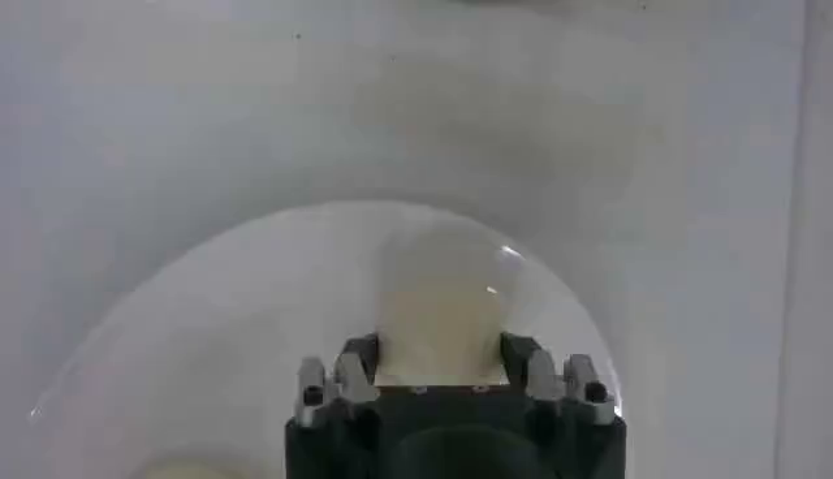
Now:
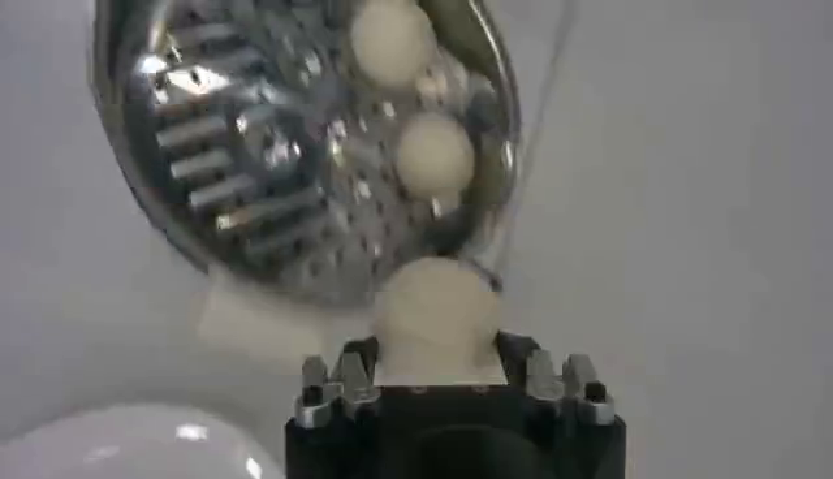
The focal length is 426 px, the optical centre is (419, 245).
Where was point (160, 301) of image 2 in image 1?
[317, 64]
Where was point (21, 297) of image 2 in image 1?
[90, 75]
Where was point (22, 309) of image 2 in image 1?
[99, 96]
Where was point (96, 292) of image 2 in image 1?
[208, 56]
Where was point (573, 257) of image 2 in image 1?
out of view
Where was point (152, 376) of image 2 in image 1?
[340, 197]
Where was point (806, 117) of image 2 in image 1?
out of view
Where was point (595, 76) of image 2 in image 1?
out of view
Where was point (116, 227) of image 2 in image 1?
out of view
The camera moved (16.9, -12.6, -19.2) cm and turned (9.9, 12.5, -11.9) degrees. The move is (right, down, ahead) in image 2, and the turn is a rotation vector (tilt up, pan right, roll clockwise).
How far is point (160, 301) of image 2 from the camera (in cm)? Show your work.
Same point in image 1: (317, 64)
Lens distortion: small
Without the rotation = (317, 64) rotated by (-9.9, -12.5, 11.9) degrees = (256, 110)
Shift in y = 110 - 301 = -191 px
Pixels from centre = 110 - 245 = -135 px
Depth = (focal length * move down - pixels from centre * move ahead) / shift = (426 * (-12.6) - (-135) * (-19.2)) / (-191) = (-5367.6 - 2592) / (-191) = -7959.6 / (-191) = 41.7 cm
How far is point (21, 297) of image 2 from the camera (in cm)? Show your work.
Same point in image 1: (90, 75)
Lens distortion: small
Without the rotation = (90, 75) rotated by (-9.9, -12.5, 11.9) degrees = (-11, 48)
Shift in y = 48 - 297 = -249 px
Pixels from centre = 48 - 245 = -197 px
Depth = (focal length * move down - pixels from centre * move ahead) / shift = (426 * (-12.6) - (-197) * (-19.2)) / (-249) = (-5367.6 - 3782.4) / (-249) = -9150 / (-249) = 36.7 cm
